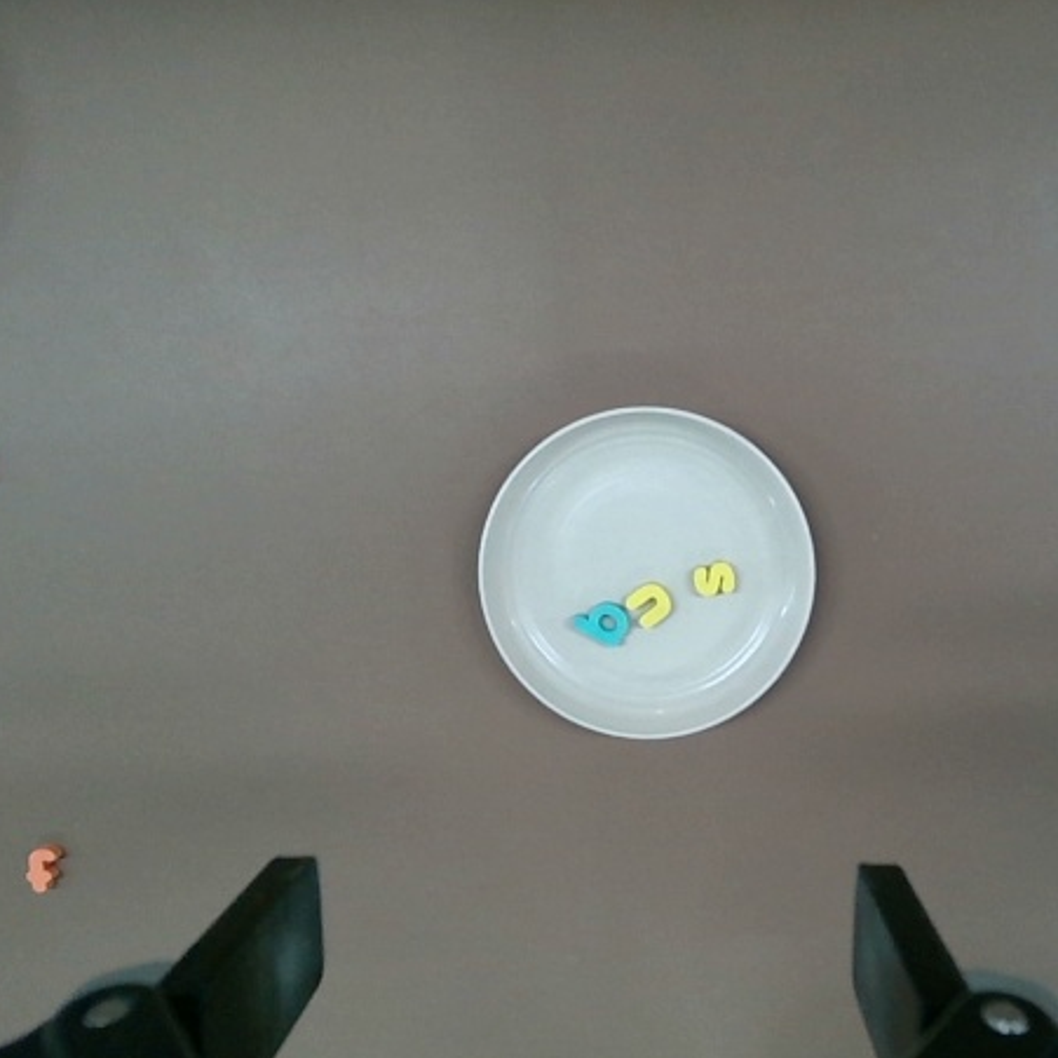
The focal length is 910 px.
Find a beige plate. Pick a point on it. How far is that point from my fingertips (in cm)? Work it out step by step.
Where the fingertips would meet: at (596, 883), depth ≈ 16.4 cm
Beige plate: at (604, 514), depth ≈ 55.0 cm
Forward = object depth - fingertip depth = 55.0 - 16.4 = 38.6 cm
Right of the fingertips ≈ -2.0 cm
Down from the fingertips ≈ -8.3 cm
Total distance = sqrt(forward^2 + right^2 + down^2) = sqrt(38.6^2 + (-2.0)^2 + (-8.3)^2) = 39.5 cm
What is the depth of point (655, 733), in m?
0.554
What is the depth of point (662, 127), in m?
0.520
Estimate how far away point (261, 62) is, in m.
0.524
